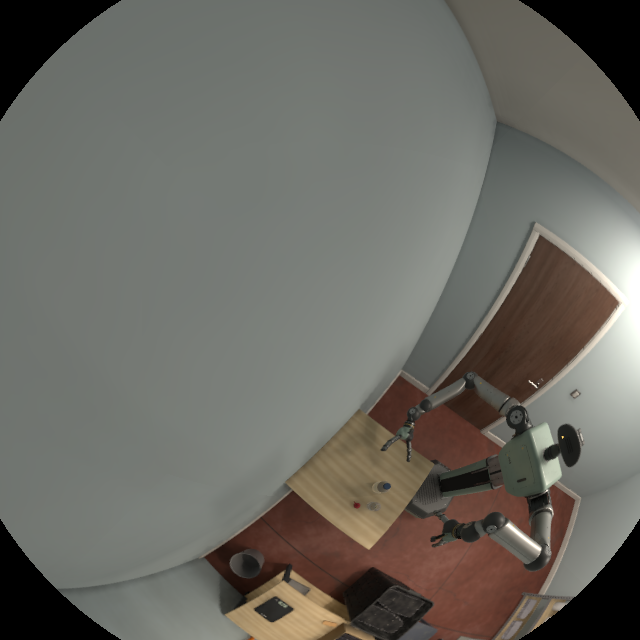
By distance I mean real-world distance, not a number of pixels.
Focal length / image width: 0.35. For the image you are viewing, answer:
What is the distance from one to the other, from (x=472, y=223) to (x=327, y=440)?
160.6 cm

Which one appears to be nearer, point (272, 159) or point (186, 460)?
point (272, 159)

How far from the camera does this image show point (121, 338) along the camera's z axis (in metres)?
0.112

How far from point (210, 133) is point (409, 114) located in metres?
0.264

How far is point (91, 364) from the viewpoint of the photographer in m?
0.096

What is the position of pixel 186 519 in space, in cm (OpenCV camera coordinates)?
(-33.8, 50.6, 34.3)

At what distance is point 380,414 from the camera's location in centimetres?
214.0

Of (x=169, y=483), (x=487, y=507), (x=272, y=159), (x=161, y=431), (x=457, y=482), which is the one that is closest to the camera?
(x=272, y=159)

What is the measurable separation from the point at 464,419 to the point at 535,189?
7.647 ft

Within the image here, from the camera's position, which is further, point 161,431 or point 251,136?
point 161,431

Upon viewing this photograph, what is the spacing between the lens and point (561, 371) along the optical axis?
3.289 ft

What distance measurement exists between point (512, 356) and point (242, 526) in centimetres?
250.0

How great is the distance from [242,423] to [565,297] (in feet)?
5.965

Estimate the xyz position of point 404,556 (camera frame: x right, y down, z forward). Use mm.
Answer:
(739, 2068, 1101)

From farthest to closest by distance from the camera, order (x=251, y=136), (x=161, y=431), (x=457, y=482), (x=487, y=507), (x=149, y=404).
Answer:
(x=487, y=507) > (x=457, y=482) > (x=161, y=431) > (x=149, y=404) > (x=251, y=136)

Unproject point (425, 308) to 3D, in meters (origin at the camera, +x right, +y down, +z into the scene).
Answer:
(0.603, -0.066, 1.202)

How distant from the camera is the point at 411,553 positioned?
1113 millimetres

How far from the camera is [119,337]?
11.0 centimetres

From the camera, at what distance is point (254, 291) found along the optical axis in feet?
0.629

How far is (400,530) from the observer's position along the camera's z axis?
51.15 inches

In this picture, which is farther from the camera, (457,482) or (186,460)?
(457,482)

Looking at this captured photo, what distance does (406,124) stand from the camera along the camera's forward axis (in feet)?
0.666

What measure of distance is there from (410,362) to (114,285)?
8.093 feet
